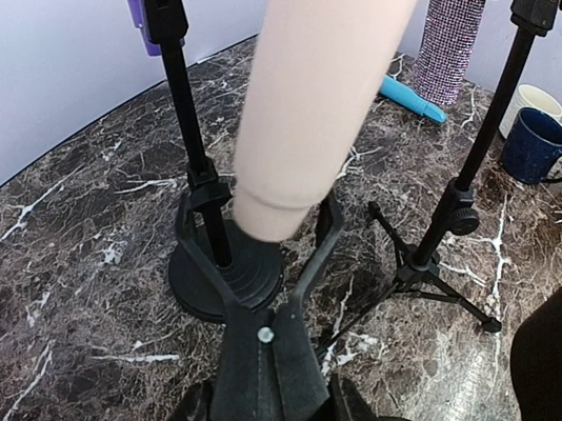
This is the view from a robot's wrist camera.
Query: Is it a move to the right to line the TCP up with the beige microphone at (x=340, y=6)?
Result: yes
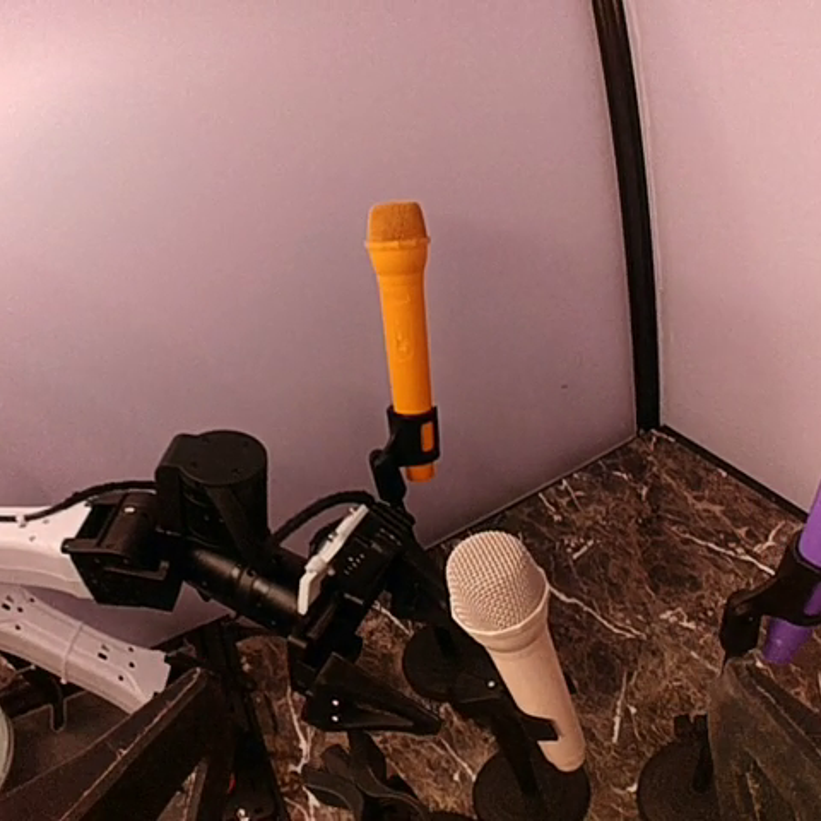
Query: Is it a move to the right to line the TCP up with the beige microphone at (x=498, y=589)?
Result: yes
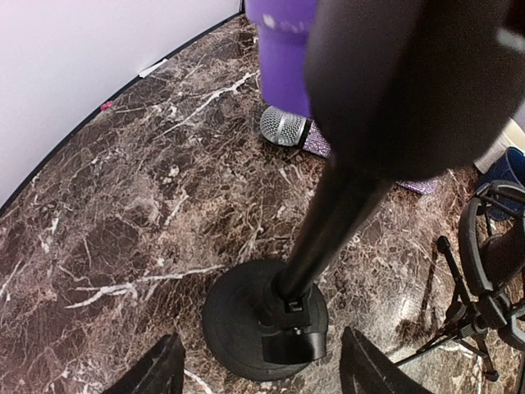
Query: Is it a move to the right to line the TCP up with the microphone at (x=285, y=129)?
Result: yes
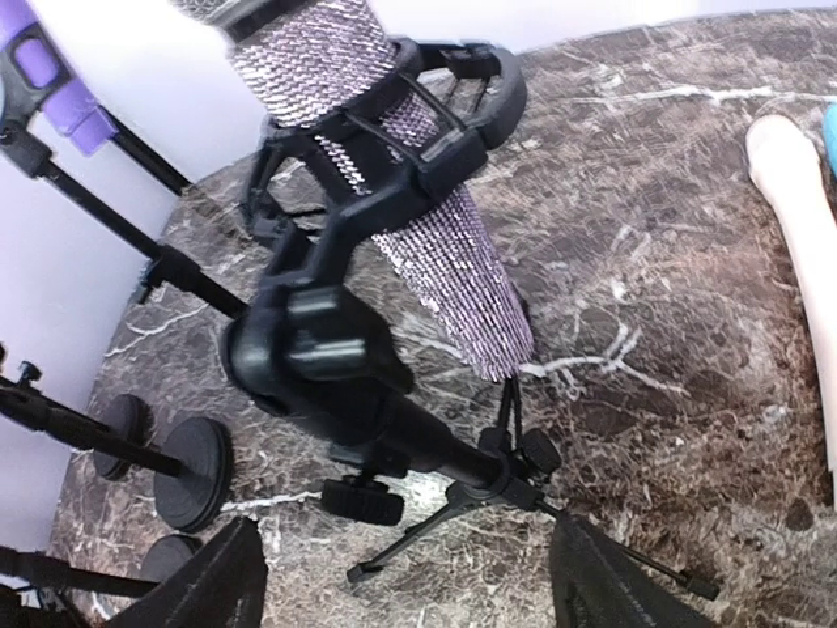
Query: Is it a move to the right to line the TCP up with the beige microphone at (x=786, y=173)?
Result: yes
